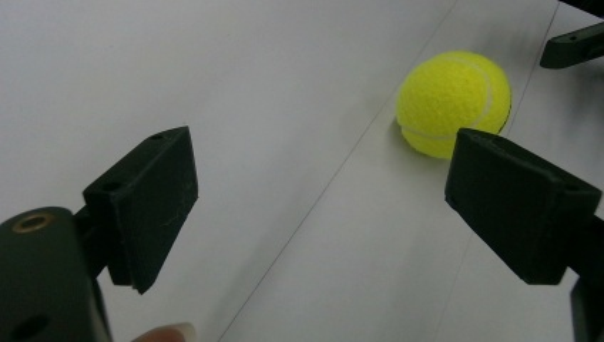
1. In terms of distance to the camera, which is greater: the spot at pixel (470, 74) or the spot at pixel (581, 138)?
The spot at pixel (581, 138).
2. Is the camera more than 9.4 centimetres away from the spot at pixel (126, 59)? True or false?
True.
3. Would the ball at pixel (453, 103) be more than 30 centimetres from the camera in this shot? True or false?
False.
4. distance the spot at pixel (312, 83) and the spot at pixel (470, 74)
Answer in cm.
10.8 centimetres.
5. Which of the spot at pixel (389, 77) or the spot at pixel (475, 205) is the shorter distance from the camera?
The spot at pixel (475, 205).
6. Estimate how far from the lens the spot at pixel (312, 83) is. Answer in cm.
23.5 centimetres.
7. Say the depth of the spot at pixel (251, 37). Answer in cm.
24.8 centimetres.
8. Can you measure the ball at pixel (453, 103) to the spot at pixel (126, 59) in cm?
21.9 centimetres.
